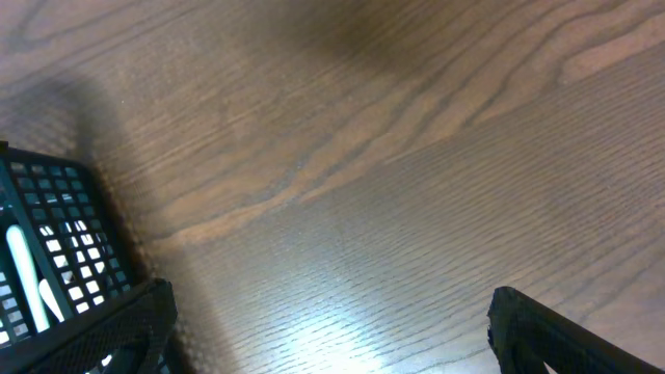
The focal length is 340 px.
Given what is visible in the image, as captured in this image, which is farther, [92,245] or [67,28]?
[67,28]

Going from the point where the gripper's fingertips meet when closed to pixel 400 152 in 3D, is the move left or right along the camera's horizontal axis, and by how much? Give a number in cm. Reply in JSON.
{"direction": "right", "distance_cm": 5.7}

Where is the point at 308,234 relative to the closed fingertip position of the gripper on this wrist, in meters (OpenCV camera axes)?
(-0.017, 0.005, 0.184)

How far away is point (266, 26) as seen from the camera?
0.282 meters

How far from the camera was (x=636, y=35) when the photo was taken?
9.76 inches

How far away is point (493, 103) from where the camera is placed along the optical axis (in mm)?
261

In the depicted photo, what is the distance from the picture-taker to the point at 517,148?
25.9 cm

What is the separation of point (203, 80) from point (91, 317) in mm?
253

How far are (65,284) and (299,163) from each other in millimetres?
182

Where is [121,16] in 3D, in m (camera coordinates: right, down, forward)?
(-0.186, -0.151, 0.298)

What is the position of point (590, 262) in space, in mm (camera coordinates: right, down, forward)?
(198, 58, 253)

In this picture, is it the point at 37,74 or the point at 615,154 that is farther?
the point at 37,74

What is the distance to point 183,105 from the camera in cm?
29.2

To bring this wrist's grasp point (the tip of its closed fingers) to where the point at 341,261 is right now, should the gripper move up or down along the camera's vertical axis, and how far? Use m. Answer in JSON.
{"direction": "down", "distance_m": 0.027}

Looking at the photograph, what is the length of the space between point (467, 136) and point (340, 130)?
10.0 cm

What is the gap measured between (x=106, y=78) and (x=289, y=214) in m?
0.207

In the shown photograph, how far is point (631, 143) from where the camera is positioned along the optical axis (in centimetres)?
24.9

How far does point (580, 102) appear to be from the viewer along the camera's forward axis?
0.829 feet

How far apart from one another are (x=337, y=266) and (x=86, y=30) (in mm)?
307

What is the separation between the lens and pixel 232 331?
0.946 feet

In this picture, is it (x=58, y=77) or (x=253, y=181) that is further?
(x=58, y=77)

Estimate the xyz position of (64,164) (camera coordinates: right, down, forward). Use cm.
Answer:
(-21.8, -1.7, 27.6)

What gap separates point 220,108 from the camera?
28.7 cm

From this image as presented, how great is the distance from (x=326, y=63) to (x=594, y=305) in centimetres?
28.0

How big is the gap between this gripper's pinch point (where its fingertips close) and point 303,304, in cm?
19.8
